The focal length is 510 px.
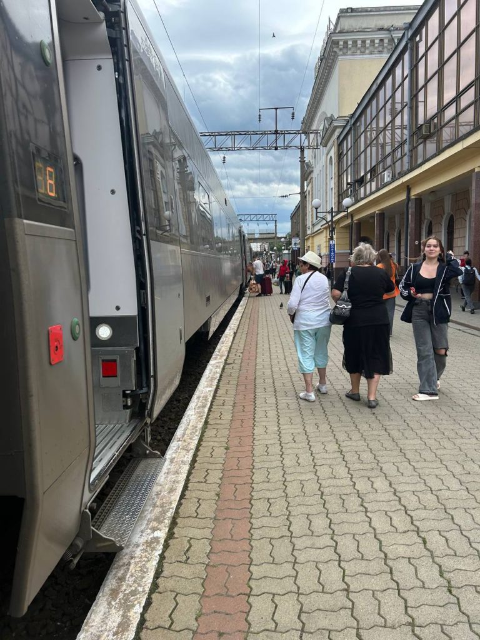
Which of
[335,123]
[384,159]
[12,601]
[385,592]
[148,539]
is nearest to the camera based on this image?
[12,601]

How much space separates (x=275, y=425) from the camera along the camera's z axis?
5.20 meters

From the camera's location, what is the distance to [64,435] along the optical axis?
200 cm

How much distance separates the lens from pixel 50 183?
1.95m

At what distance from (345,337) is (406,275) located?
103 cm

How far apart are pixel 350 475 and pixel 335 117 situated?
4001 centimetres

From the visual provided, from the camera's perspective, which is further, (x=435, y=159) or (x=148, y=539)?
(x=435, y=159)

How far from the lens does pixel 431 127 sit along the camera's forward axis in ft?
60.3

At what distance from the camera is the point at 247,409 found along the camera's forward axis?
5.85 m

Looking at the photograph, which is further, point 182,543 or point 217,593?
point 182,543

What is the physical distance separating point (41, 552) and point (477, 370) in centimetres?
688

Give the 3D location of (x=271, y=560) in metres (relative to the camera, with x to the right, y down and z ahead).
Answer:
(0.17, 1.32, 2.79)

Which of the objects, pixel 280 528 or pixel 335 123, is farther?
pixel 335 123

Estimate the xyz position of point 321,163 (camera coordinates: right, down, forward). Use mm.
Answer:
(7650, -14685, 47594)

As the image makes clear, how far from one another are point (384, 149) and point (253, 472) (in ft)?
79.2

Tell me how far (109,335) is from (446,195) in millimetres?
22236

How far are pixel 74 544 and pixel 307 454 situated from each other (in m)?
2.34

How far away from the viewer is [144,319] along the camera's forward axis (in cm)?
344

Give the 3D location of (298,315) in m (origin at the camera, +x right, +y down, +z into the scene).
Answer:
(0.68, -0.05, 5.95)

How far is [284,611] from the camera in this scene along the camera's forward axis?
93.6 inches

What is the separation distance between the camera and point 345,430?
4941mm

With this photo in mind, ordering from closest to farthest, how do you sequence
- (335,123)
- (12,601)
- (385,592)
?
1. (12,601)
2. (385,592)
3. (335,123)

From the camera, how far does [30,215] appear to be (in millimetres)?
1780
